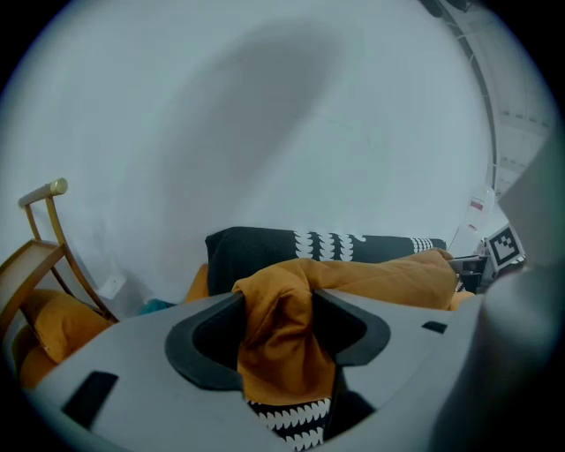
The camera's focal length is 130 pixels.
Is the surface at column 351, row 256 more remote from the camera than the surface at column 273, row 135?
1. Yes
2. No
1. Yes
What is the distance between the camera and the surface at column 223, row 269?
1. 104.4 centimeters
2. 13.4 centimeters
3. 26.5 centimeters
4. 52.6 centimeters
3. 26.5 centimeters
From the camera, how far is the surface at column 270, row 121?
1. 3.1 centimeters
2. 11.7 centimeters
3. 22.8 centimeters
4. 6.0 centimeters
3. 22.8 centimeters
